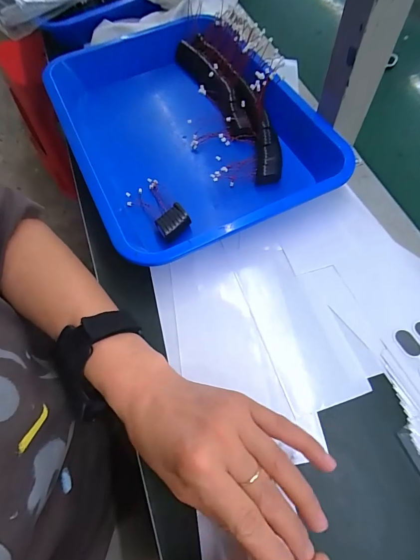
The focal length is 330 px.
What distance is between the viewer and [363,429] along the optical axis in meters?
0.274

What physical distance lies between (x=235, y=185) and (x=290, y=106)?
11.7 centimetres

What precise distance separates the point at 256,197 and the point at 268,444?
268 mm

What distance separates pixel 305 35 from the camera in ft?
2.310

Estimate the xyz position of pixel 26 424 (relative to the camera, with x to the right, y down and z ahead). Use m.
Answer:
(-0.136, 0.107, 0.243)

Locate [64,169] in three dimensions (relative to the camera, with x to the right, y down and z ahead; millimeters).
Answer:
(-534, -406, 1207)

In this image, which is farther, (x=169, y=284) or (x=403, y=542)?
(x=169, y=284)

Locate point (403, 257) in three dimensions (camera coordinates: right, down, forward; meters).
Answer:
(0.202, -0.023, 0.343)

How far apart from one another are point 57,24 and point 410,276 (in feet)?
1.900

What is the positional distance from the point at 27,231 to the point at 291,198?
0.262m

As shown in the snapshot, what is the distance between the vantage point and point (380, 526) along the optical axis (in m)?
0.245

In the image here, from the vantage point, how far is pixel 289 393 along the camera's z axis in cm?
28.8

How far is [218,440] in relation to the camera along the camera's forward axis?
0.199m

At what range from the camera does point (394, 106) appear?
0.438 metres

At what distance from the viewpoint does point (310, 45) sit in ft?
2.394

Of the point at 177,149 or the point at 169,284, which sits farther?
the point at 177,149

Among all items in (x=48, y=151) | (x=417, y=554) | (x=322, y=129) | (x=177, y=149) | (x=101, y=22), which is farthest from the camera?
(x=48, y=151)

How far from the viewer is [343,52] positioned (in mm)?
321

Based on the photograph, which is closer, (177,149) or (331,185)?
(331,185)

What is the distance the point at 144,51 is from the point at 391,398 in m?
0.545

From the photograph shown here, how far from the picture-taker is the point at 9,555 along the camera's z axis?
22.1cm

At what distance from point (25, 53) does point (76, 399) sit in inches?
39.56

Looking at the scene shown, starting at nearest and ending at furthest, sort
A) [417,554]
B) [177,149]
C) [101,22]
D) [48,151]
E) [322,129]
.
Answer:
[417,554]
[322,129]
[177,149]
[101,22]
[48,151]
